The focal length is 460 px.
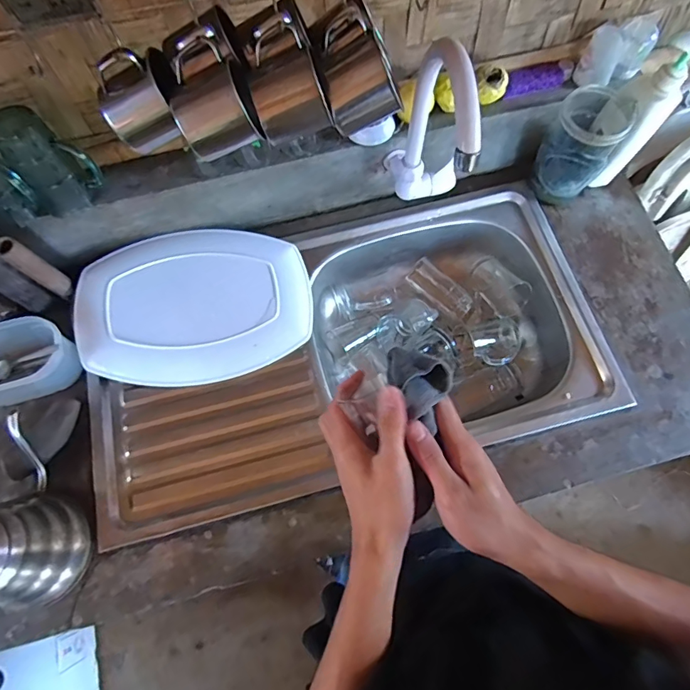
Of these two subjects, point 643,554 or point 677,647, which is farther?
point 643,554

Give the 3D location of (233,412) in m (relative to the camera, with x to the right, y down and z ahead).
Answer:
(-0.165, 0.100, 0.675)

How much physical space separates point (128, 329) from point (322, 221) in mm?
355

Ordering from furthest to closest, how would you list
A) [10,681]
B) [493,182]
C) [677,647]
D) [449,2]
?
[10,681] > [493,182] > [449,2] > [677,647]

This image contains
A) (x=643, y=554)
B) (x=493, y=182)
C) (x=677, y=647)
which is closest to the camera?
(x=677, y=647)

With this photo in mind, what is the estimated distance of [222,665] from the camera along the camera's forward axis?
1.313m

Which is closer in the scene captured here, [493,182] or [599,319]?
[599,319]

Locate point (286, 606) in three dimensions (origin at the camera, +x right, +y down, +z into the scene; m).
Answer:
(-0.178, 0.795, 1.387)

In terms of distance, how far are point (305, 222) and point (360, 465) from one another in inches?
20.41

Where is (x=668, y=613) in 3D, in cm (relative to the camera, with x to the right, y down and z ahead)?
(24.2, 20.1, 34.2)

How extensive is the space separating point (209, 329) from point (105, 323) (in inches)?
5.79

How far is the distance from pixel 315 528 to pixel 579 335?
18.79 inches

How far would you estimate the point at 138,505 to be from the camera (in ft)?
2.015

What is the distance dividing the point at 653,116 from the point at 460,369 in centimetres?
44.9

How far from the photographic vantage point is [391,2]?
1.926 ft

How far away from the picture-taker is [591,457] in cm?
62.9

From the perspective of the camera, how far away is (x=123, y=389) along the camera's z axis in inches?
26.52

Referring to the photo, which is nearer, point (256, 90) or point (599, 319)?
point (256, 90)

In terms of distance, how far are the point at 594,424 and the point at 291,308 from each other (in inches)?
18.34

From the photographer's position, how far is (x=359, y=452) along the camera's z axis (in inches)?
14.75

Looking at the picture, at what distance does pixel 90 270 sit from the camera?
693 millimetres

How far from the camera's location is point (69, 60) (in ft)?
1.838

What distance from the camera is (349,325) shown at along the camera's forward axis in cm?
81.0
